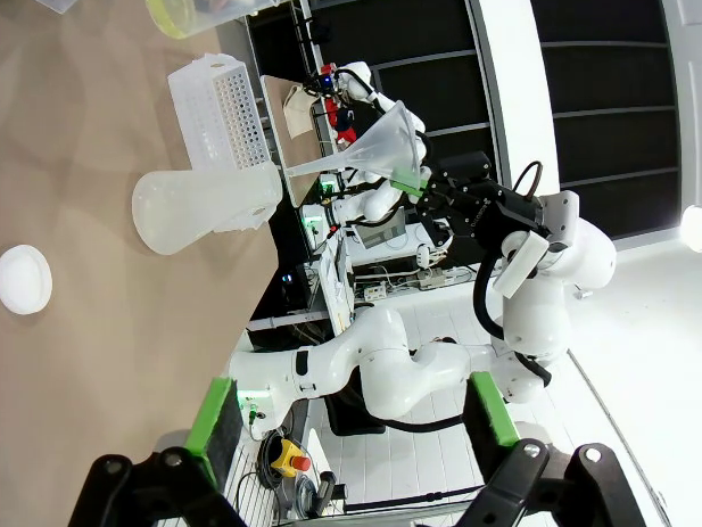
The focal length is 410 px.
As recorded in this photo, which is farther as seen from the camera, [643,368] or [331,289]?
[643,368]

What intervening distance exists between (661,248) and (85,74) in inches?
241.90

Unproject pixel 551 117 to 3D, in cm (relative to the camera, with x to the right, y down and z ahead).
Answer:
(223.0, -163.6, 403.4)

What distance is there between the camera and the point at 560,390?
3024 millimetres

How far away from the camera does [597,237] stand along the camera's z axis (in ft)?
1.609

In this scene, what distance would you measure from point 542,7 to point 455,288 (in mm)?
3499

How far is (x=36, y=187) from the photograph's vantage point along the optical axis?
10.90 inches

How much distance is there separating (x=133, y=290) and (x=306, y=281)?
2.450 metres

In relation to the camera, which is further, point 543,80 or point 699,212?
point 543,80

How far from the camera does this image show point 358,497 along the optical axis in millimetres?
2564

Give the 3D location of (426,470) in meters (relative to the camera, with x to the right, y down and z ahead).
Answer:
(0.536, 1.482, 2.665)

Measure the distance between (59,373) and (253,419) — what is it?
62.9 centimetres

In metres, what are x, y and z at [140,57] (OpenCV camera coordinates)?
(-0.291, -0.285, 0.468)

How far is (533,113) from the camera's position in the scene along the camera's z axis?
401.6 cm

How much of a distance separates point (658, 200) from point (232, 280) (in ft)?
19.440

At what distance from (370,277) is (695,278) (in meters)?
4.172

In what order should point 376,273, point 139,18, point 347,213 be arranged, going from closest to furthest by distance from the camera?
point 139,18, point 347,213, point 376,273

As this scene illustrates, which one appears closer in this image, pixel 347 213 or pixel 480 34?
pixel 347 213

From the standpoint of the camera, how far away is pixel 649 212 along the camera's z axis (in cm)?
457.4

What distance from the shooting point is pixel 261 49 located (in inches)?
165.63

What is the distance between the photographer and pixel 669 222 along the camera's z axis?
464.9cm

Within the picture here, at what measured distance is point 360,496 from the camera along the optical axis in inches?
101.28

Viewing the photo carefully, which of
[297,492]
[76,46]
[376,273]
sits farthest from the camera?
[376,273]
